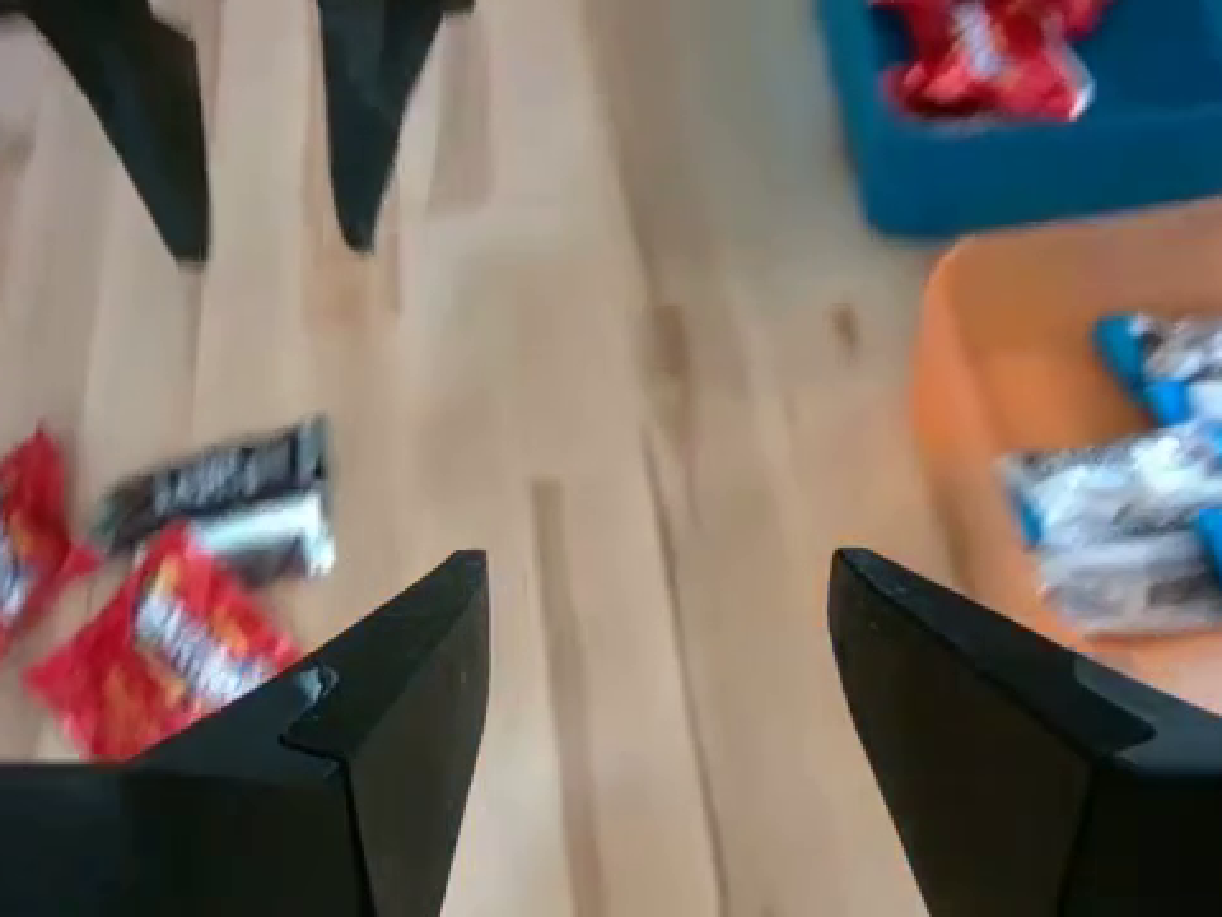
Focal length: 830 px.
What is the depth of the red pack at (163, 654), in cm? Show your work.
Actual size ≈ 7.3 cm
Opposite edges: (73, 737), (239, 586)
Size in the image = √((239 − 73)² + (737 − 586)²) = 224 px
Depth = focal length × actual size ÷ size in the image = 830 × 7.3 ÷ 224 = 27.0 cm
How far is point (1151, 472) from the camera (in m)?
0.25
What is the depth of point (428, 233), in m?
0.35
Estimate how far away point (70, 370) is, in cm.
33.8
